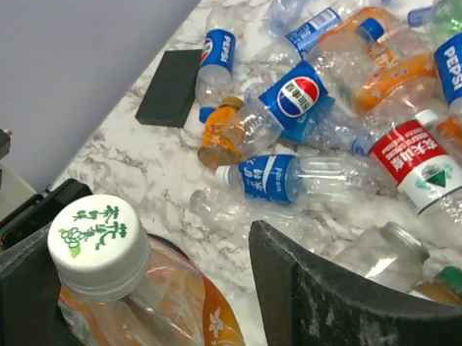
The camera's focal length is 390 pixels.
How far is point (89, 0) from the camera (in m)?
0.730
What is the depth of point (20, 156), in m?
0.777
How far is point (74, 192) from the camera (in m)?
0.243
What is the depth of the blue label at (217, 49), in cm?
68.9
